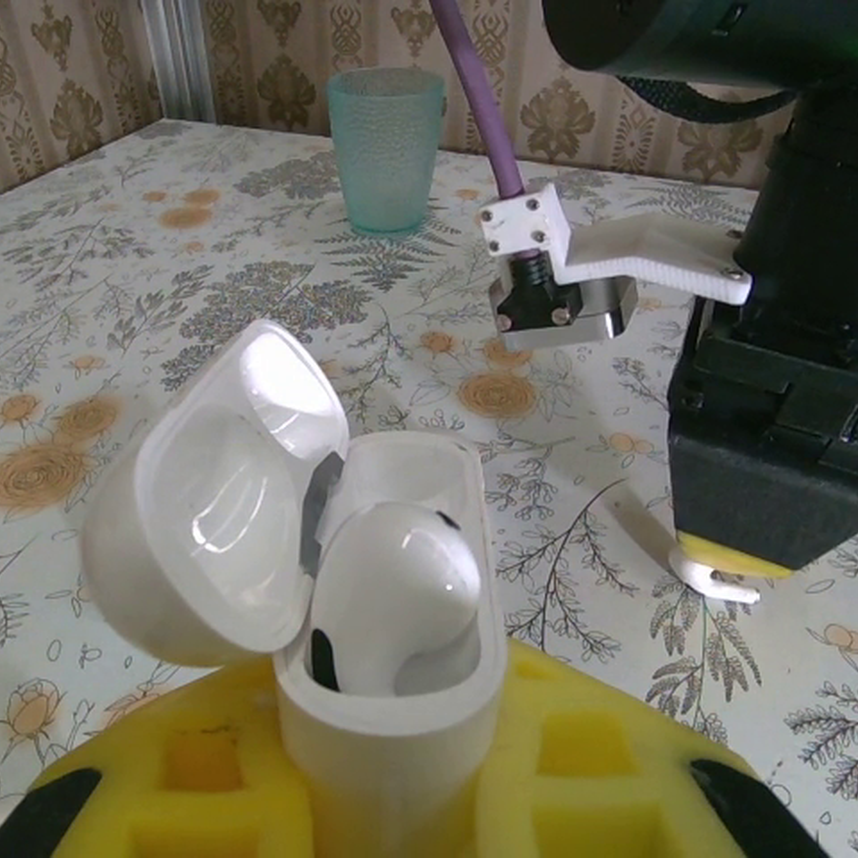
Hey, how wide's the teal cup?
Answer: 0.066 m
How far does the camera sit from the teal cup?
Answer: 0.429 m
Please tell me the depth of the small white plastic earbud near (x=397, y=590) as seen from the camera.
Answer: 0.061 m
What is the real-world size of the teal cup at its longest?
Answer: 0.114 m
